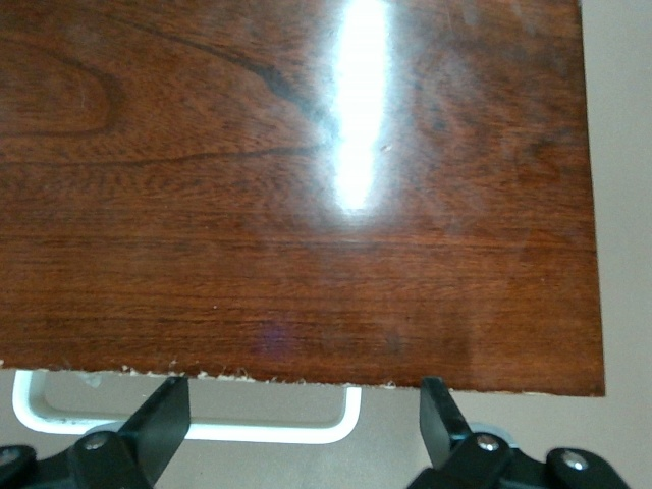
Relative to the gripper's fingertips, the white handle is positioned 5.2 inches to the left, 0.7 inches down and 0.9 inches forward.
